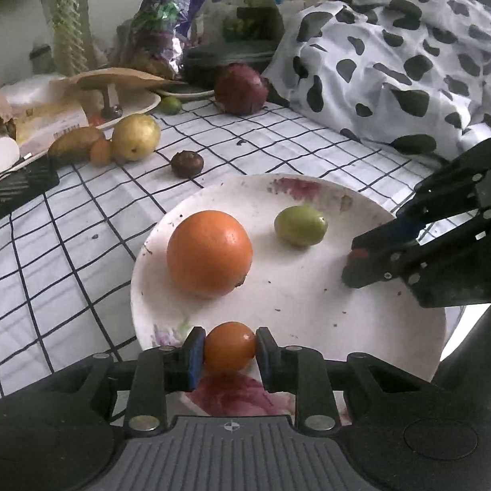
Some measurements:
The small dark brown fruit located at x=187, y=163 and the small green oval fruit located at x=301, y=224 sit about 0.137m from each other.
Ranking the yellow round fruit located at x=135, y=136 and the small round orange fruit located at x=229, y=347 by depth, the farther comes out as the yellow round fruit.
